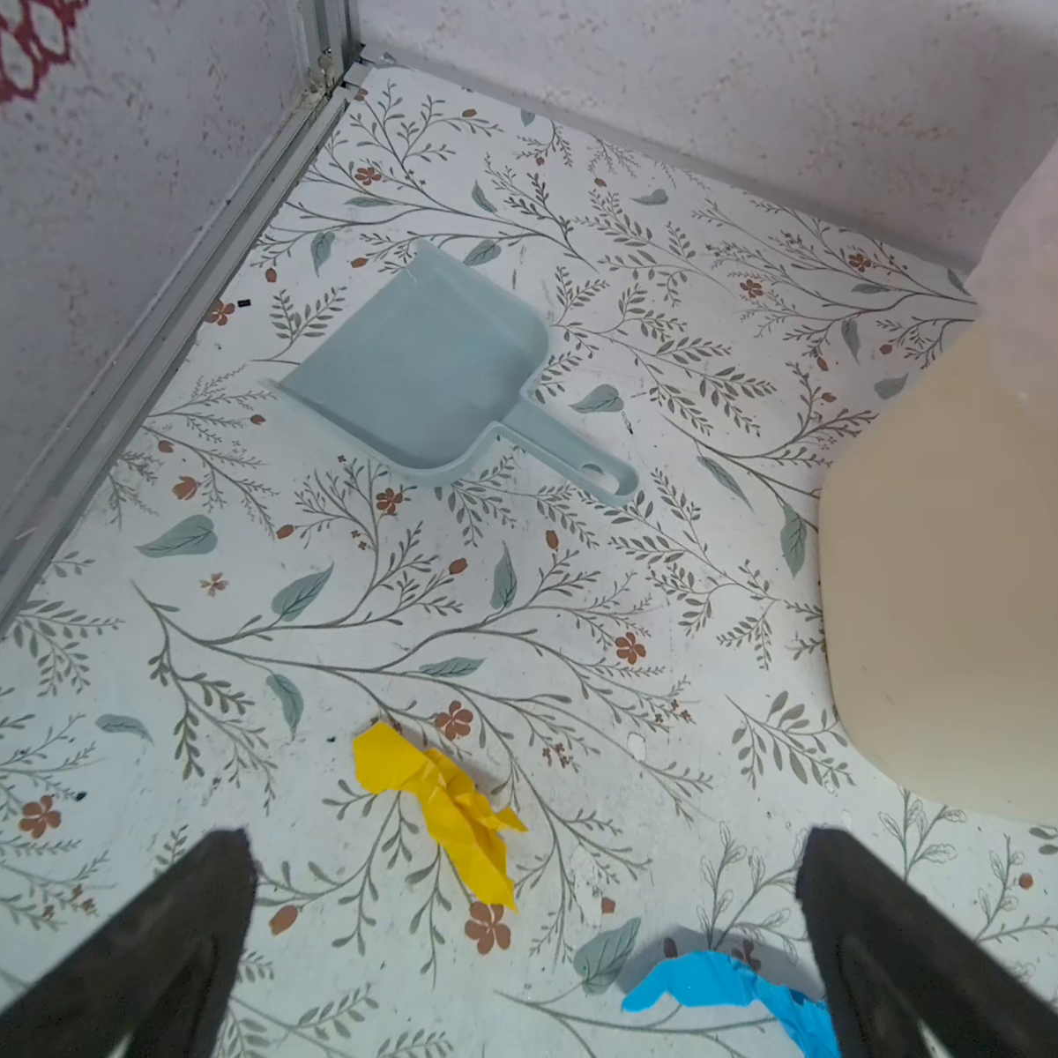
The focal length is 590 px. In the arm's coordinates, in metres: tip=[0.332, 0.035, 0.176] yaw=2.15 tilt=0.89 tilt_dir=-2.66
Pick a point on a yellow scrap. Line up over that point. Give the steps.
Yellow scrap: at (437, 805)
Going straight down, the gripper lands at: (472, 833)
Error right in the image ≈ -0.014 m
Error up in the image ≈ 0.009 m
Image right, in the arm's axes = (cos(yaw), sin(yaw)) = (cos(2.15), sin(2.15)) = (-0.547, 0.837)
Image up, in the arm's axes = (-sin(yaw), cos(yaw)) = (-0.837, -0.547)
Move = error right · image right + error up · image up = -0.014 · (-0.547, 0.837) + 0.009 · (-0.837, -0.547) = (0.000, -0.017) m
Goal = tip + move = (0.332, 0.035) + (0.000, -0.017) = (0.332, 0.018) m
Distance to move = √(0.000² + (-0.017)²) = 0.017 m
Already lined up (within 0.02 m)? 0.017 < 0.02, so yes
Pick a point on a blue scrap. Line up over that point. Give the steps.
Blue scrap: at (730, 990)
Going straight down, the gripper lands at: (472, 833)
Error right in the image ≈ 0.107 m
Error up in the image ≈ -0.056 m
Image right, in the arm's axes = (cos(yaw), sin(yaw)) = (cos(2.15), sin(2.15)) = (-0.547, 0.837)
Image up, in the arm's axes = (-sin(yaw), cos(yaw)) = (-0.837, -0.547)
Move = error right · image right + error up · image up = 0.107 · (-0.547, 0.837) + (-0.056) · (-0.837, -0.547) = (-0.012, 0.120) m
Goal = tip + move = (0.332, 0.035) + (-0.012, 0.120) = (0.320, 0.155) m
Distance to move = √((-0.012)² + 0.120²) = 0.121 m
Already lined up (within 0.02 m)? 0.121 ≥ 0.02, so no
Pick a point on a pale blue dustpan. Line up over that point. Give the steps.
Pale blue dustpan: at (428, 367)
Going straight down, the gripper lands at: (472, 833)
Error right in the image ≈ -0.031 m
Error up in the image ≈ 0.220 m
Image right, in the arm's axes = (cos(yaw), sin(yaw)) = (cos(2.15), sin(2.15)) = (-0.547, 0.837)
Image up, in the arm's axes = (-sin(yaw), cos(yaw)) = (-0.837, -0.547)
Move = error right · image right + error up · image up = -0.031 · (-0.547, 0.837) + 0.220 · (-0.837, -0.547) = (-0.167, -0.146) m
Goal = tip + move = (0.332, 0.035) + (-0.167, -0.146) = (0.165, -0.111) m
Distance to move = √((-0.167)² + (-0.146)²) = 0.222 m
Already lined up (within 0.02 m)? 0.222 ≥ 0.02, so no
